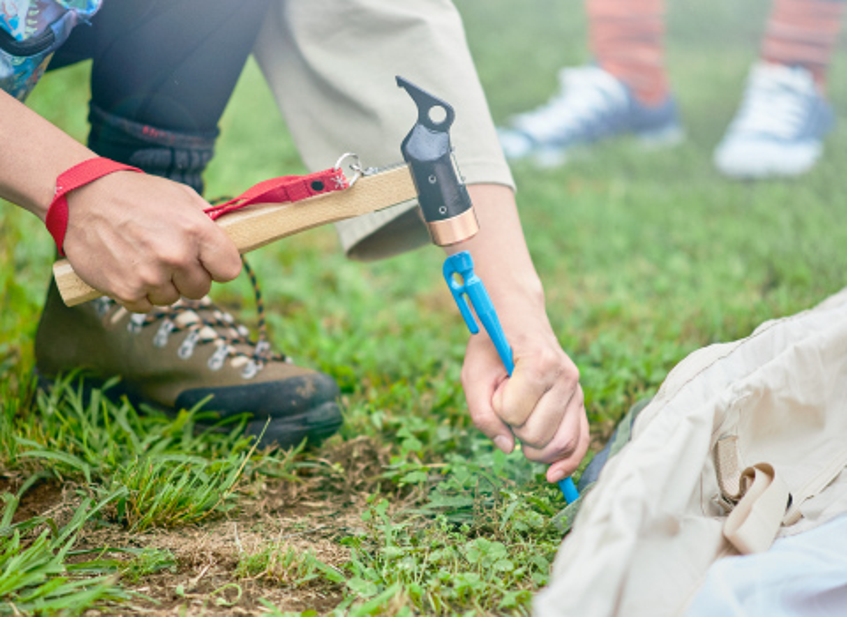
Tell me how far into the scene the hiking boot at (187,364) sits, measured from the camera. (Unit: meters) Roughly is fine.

1.01 m.

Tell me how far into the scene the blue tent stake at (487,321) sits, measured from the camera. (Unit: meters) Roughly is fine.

0.86 m.

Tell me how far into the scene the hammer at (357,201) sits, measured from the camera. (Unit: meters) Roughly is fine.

0.85 m.

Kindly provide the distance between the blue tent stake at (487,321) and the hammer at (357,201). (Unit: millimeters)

115 mm.

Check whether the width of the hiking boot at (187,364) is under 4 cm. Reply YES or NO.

NO.

